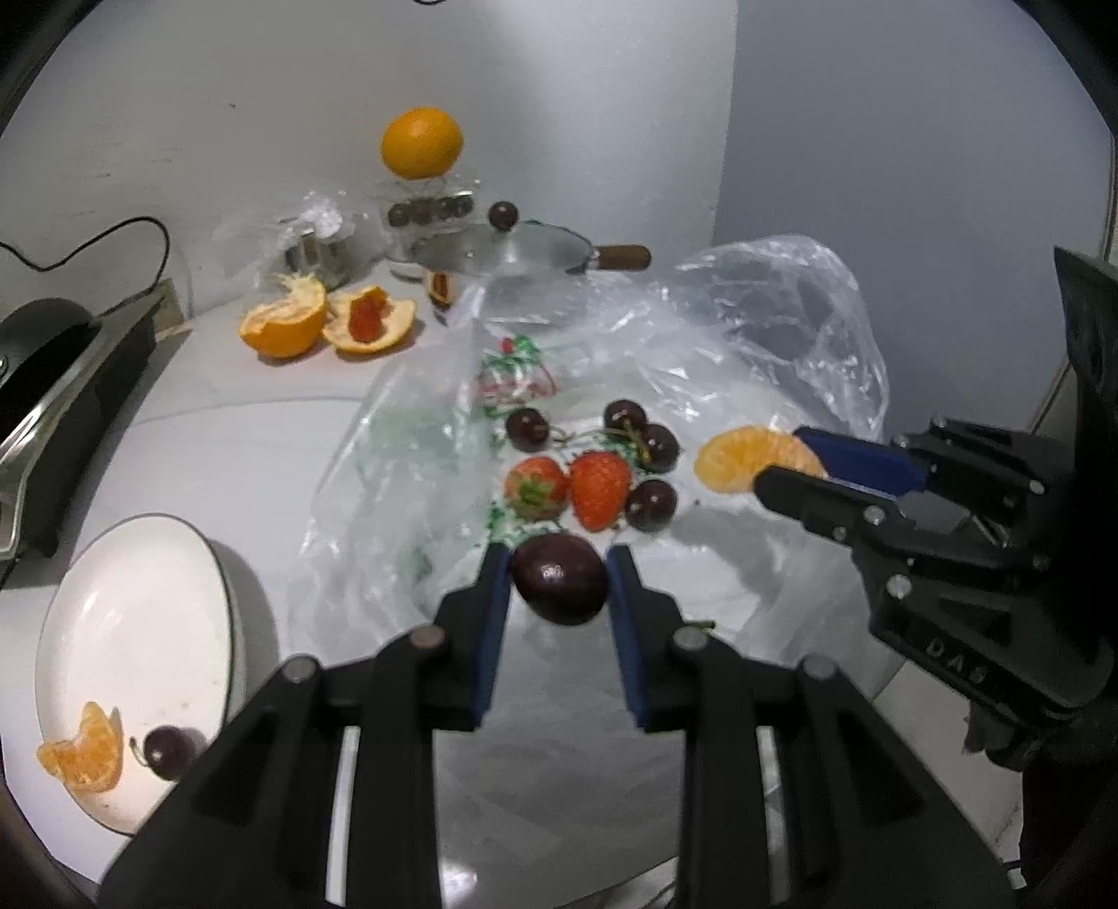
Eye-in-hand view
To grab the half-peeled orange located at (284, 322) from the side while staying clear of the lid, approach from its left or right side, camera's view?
left
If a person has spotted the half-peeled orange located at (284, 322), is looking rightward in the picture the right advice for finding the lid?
yes
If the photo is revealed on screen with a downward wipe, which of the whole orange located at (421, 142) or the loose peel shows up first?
the whole orange
